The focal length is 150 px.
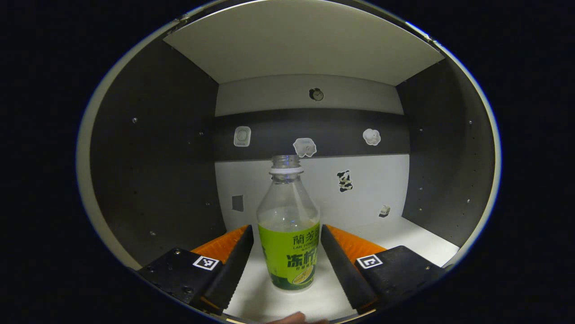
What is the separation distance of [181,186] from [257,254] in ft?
0.666

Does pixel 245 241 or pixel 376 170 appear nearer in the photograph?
pixel 245 241

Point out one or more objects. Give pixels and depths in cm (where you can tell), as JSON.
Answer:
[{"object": "small stickers", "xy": [305, 146], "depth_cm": 27.4}, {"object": "clear green-labelled plastic bottle", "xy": [288, 234]}, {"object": "green label", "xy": [289, 258], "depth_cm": 10.5}]

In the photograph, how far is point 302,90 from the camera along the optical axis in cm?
27.0

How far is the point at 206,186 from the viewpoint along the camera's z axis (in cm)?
24.6

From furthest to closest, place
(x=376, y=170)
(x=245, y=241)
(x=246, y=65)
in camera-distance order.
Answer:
(x=376, y=170)
(x=246, y=65)
(x=245, y=241)

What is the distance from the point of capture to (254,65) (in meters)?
0.227

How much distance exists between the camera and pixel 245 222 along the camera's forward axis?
281 mm

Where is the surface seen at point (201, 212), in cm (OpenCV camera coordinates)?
(-15.7, 10.2, 21.7)

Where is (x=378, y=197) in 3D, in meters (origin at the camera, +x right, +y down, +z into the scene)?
(0.216, 0.089, 0.280)

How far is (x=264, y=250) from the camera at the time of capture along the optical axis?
0.119 m

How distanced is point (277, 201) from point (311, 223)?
3.6cm

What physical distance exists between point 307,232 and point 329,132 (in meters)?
0.224

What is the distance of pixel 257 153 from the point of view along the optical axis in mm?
274

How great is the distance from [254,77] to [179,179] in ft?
0.937

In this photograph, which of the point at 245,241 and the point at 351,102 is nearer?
the point at 245,241

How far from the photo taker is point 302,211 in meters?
0.113

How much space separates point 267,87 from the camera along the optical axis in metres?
0.271
